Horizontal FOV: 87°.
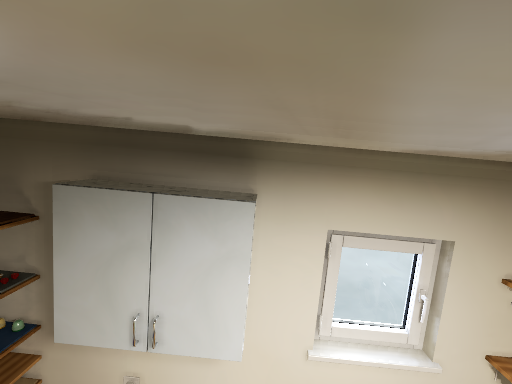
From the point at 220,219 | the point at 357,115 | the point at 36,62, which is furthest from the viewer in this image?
the point at 220,219

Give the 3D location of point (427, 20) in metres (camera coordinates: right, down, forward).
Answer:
(0.089, -0.089, 0.140)

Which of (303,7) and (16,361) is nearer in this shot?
(303,7)

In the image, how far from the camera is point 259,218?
1.286m

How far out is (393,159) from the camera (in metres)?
1.233

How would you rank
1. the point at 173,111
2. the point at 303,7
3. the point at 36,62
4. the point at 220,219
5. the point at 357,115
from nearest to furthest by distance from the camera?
the point at 303,7 → the point at 36,62 → the point at 357,115 → the point at 173,111 → the point at 220,219

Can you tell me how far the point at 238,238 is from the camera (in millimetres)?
1055

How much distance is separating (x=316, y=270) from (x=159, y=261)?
72.7 cm

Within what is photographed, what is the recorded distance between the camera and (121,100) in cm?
47.6

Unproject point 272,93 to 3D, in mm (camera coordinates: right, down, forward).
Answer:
(20, -120, 328)

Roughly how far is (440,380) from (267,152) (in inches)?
56.85

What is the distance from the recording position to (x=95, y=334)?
1126mm

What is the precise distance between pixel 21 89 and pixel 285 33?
508mm

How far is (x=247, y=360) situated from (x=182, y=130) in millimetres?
1179

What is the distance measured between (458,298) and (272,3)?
1641 millimetres

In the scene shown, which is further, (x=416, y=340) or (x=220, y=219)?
(x=416, y=340)

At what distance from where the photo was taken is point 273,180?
126.1 cm

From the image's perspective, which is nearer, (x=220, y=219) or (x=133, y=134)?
(x=220, y=219)

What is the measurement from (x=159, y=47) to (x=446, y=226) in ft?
4.784

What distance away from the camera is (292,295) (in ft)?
4.365

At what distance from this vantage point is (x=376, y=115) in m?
0.409

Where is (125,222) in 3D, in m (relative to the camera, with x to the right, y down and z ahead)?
(-0.514, 0.120, 1.061)

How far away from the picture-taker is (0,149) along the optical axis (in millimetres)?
1282
